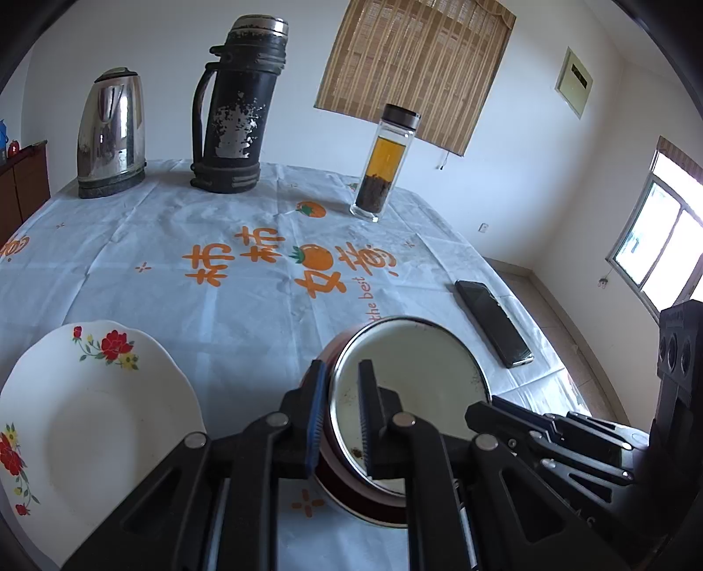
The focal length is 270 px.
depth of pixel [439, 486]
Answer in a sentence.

Seen from the camera, pixel [439, 486] lies at a depth of 5.1 cm.

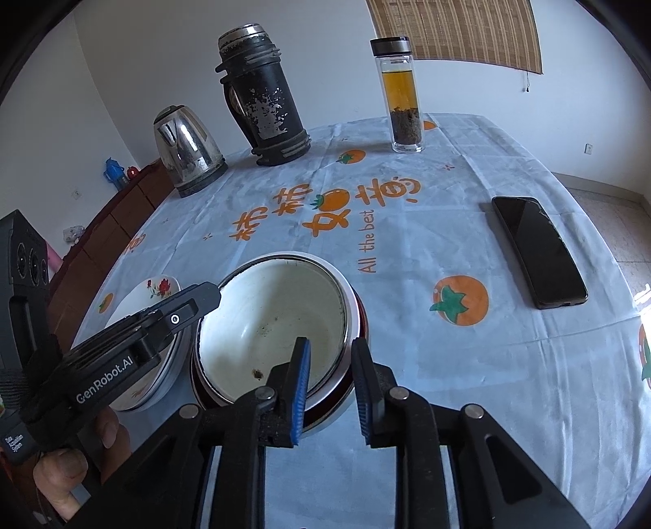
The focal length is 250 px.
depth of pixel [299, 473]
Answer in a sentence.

Seen from the camera, pixel [299, 473] lies at a depth of 14.2 cm.

